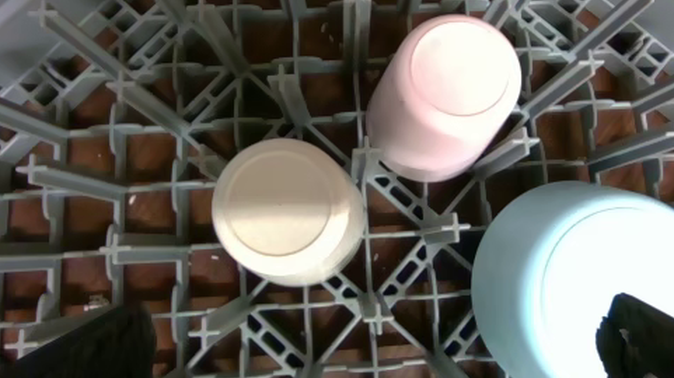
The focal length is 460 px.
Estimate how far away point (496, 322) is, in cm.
22.0
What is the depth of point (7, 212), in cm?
28.3
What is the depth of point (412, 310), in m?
0.28
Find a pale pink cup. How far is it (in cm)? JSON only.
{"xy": [447, 91], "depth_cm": 20.1}
